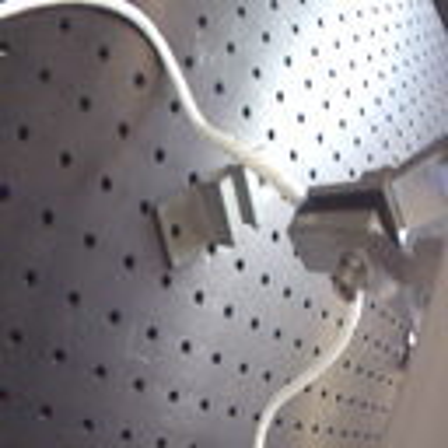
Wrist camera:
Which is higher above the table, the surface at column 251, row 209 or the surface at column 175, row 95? The surface at column 251, row 209
